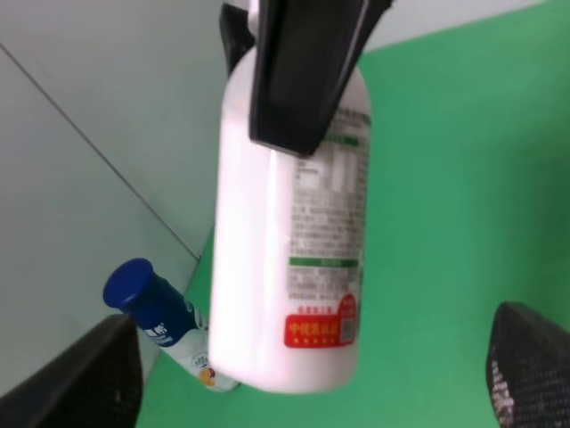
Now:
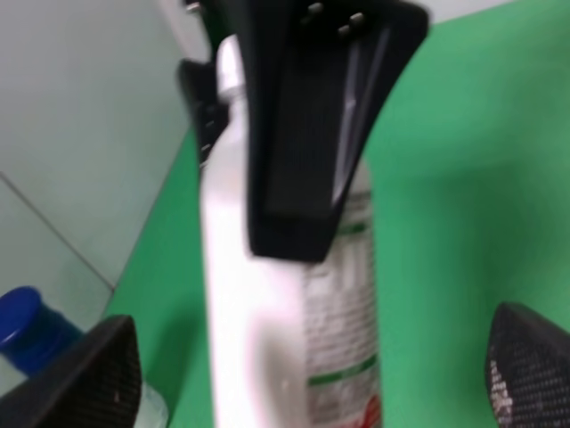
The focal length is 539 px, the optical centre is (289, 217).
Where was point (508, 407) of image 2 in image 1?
on the gripper
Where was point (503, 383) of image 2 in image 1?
on the gripper
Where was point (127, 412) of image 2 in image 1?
on the gripper
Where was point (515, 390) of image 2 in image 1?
on the gripper
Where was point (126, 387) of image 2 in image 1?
on the gripper
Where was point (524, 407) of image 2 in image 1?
on the gripper
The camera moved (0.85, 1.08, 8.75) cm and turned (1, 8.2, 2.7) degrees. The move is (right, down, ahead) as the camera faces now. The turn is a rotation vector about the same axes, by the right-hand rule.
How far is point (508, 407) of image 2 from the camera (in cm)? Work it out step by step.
In image 1: it moves with the camera, so can't triangulate
Depth by eye ≈ 8.7 cm
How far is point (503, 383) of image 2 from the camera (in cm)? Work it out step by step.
In image 1: it moves with the camera, so can't triangulate
Depth by eye ≈ 9.9 cm
